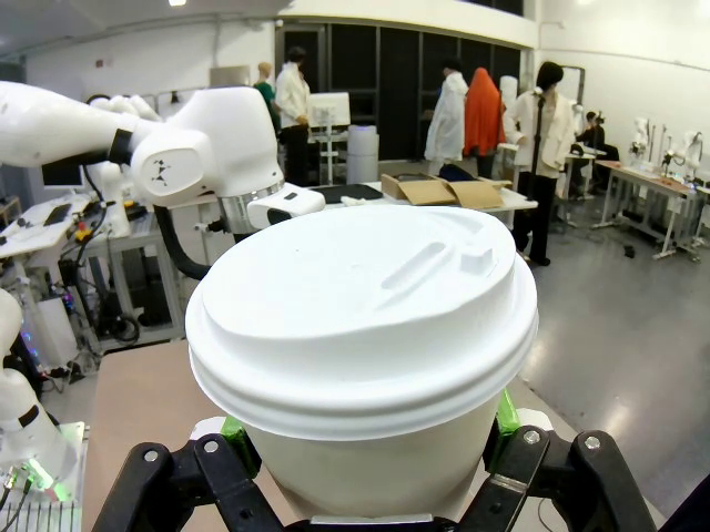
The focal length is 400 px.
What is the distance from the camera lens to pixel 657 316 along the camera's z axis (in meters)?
2.593

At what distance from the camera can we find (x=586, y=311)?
270.6cm

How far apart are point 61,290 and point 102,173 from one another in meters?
0.781

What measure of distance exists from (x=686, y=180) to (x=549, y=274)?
99.20 inches

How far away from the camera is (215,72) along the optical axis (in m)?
5.367

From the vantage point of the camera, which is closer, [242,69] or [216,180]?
[216,180]

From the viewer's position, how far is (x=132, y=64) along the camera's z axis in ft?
15.501

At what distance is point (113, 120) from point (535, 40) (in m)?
8.283

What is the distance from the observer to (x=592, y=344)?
236.1cm

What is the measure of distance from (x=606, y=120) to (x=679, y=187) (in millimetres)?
2639

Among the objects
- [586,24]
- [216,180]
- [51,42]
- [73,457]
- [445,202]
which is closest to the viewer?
[216,180]

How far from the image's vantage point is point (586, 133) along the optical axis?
5.291 m

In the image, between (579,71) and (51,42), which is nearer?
(51,42)

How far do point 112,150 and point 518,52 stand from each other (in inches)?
339.19

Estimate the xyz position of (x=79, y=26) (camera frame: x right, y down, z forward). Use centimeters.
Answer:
(-349.2, -314.0, 355.7)

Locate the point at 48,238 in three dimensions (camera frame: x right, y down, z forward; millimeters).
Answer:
(-1641, -186, 1728)

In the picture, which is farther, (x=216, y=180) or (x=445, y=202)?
(x=445, y=202)

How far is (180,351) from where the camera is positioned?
2.775 ft

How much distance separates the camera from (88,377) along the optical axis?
187.0cm

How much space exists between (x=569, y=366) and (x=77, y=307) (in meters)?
2.934

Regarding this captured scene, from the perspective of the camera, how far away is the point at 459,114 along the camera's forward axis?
3.338 m

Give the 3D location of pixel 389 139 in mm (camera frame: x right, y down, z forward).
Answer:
(616, -2359, 6844)

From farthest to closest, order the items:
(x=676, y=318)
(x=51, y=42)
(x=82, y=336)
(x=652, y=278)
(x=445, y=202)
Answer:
1. (x=51, y=42)
2. (x=652, y=278)
3. (x=676, y=318)
4. (x=82, y=336)
5. (x=445, y=202)
